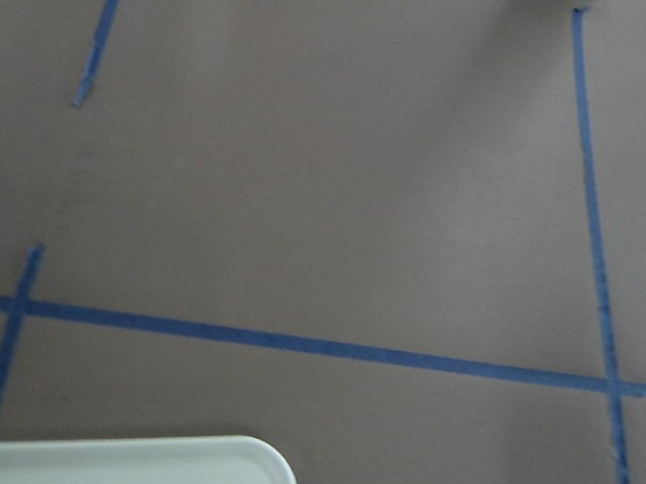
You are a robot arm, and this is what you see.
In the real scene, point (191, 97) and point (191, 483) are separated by 27 cm, point to point.
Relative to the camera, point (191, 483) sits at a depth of 32 cm.
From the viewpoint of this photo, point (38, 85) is 41 cm away.
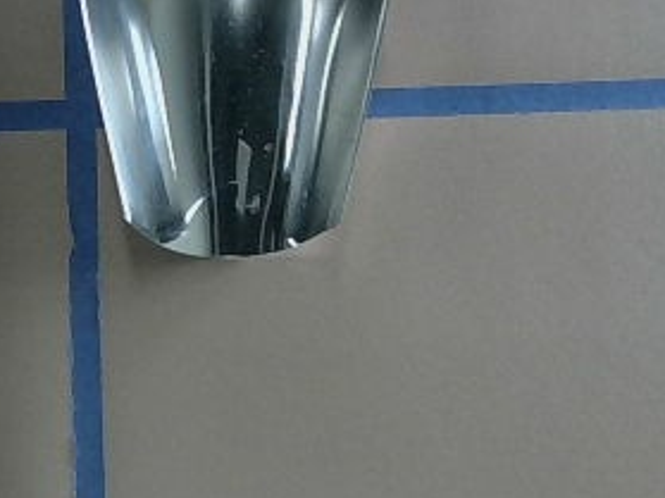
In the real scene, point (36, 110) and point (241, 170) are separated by 7 cm, point to point.
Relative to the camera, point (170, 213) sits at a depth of 35 cm.
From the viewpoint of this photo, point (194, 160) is 34 cm away.
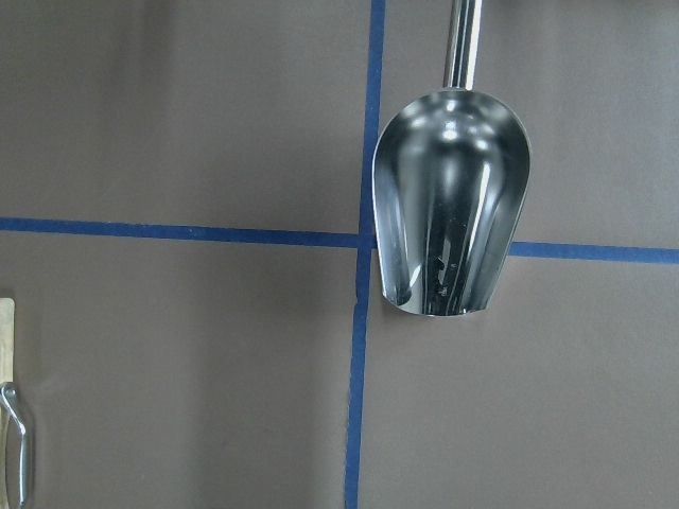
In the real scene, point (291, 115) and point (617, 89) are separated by 23 cm, point to point.
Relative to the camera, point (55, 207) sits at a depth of 37 cm.
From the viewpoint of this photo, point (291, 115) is 35 cm away.
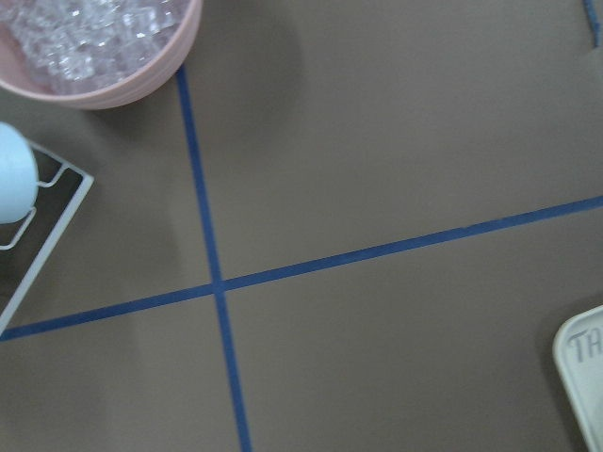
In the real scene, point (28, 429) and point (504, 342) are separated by 44 cm, point to point.
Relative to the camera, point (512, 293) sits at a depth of 40 cm.
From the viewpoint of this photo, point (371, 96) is 42 cm away.
